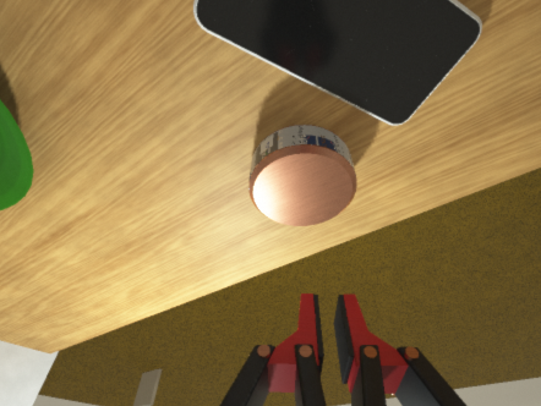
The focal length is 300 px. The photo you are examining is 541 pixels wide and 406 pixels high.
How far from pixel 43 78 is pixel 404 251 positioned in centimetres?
149.6

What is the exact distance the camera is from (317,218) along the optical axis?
25.3 cm

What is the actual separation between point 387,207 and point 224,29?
0.208 metres

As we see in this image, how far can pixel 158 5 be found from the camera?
181mm

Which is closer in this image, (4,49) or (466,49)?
(466,49)

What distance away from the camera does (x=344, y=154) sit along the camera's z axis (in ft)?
0.713

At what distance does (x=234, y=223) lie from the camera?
1.027 ft

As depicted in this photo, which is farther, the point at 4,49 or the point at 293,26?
the point at 4,49

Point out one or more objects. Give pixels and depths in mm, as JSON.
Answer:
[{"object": "phone", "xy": [346, 36], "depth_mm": 180}, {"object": "can", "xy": [301, 175], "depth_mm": 220}]

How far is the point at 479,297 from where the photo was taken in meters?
1.741

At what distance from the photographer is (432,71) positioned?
7.53 inches

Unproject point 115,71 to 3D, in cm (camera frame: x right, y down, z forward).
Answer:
(-10.2, -8.6, 20.8)

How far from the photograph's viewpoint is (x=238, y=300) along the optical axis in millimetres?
1814

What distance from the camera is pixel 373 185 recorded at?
10.66 inches

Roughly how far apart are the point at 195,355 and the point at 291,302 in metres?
1.247

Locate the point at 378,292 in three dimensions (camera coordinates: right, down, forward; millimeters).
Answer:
(644, 540, 1721)

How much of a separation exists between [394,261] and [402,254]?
0.190 feet

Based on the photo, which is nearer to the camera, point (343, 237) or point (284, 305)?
point (343, 237)
